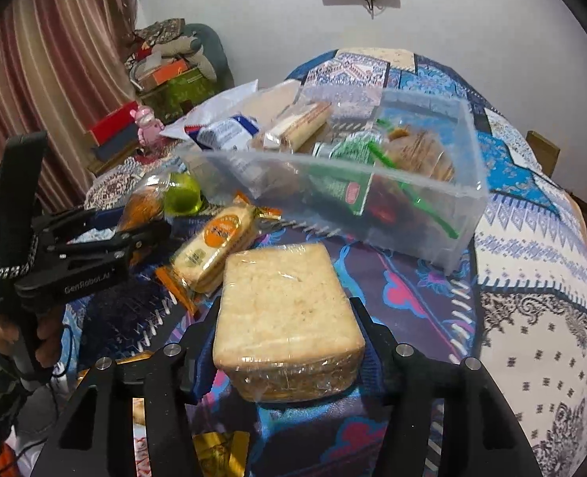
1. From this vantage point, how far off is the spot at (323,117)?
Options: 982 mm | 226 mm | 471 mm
226 mm
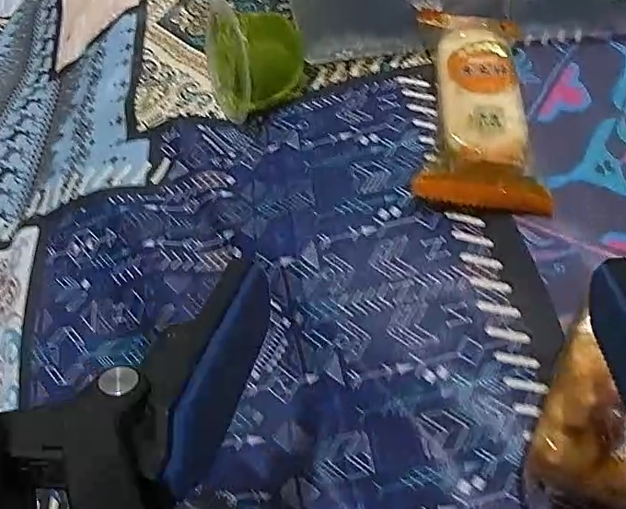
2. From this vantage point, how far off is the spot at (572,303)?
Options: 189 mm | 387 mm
189 mm
